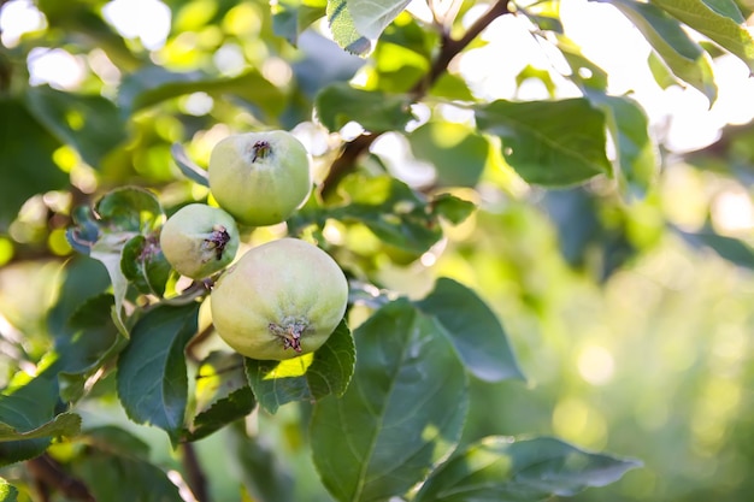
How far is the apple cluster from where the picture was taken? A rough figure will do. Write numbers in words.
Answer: thirty-seven centimetres
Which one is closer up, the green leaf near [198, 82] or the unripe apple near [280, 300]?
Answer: the unripe apple
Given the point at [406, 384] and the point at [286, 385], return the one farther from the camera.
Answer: the point at [406, 384]
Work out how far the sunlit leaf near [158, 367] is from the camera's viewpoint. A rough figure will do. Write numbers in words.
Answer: forty-two centimetres
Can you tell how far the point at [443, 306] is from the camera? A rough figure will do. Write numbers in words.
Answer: fifty-one centimetres
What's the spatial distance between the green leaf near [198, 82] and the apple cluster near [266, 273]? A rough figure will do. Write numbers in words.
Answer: twenty-three centimetres
